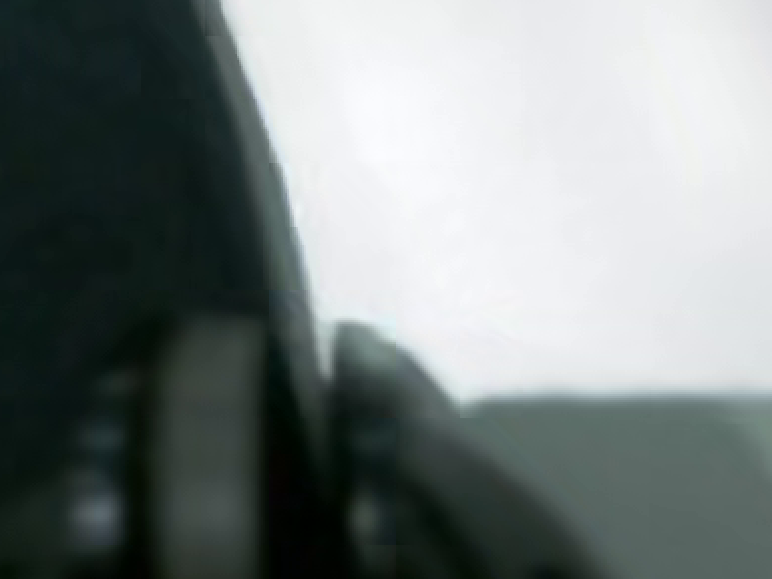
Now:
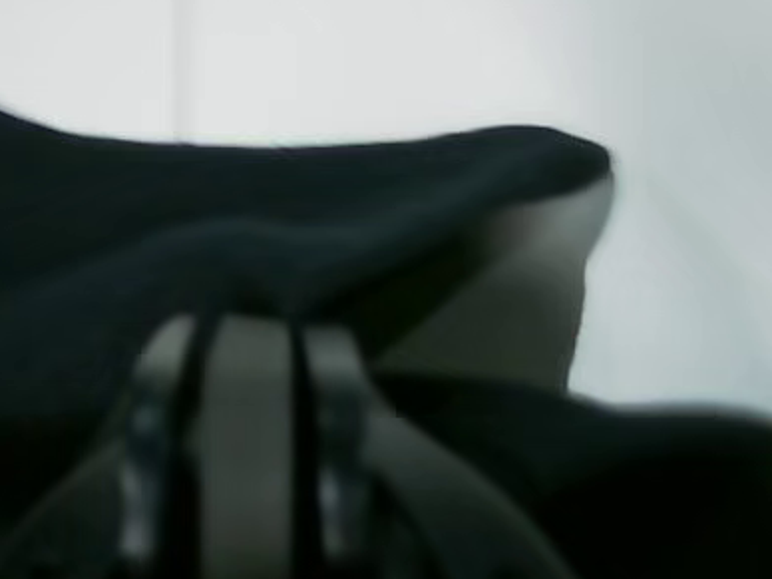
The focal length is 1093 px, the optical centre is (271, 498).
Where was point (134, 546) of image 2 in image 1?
on the gripper
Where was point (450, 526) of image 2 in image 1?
on the gripper
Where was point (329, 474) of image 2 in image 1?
on the gripper
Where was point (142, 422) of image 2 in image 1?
on the gripper
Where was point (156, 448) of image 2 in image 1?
on the gripper
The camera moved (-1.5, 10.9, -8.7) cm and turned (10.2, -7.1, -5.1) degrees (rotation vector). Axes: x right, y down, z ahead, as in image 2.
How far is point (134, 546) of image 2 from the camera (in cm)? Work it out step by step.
Match in image 1: it moves with the camera, so can't triangulate
Depth by eye ~ 9.1 cm
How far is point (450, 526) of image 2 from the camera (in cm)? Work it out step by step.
Match in image 1: it moves with the camera, so can't triangulate
Depth by eye ~ 9.0 cm
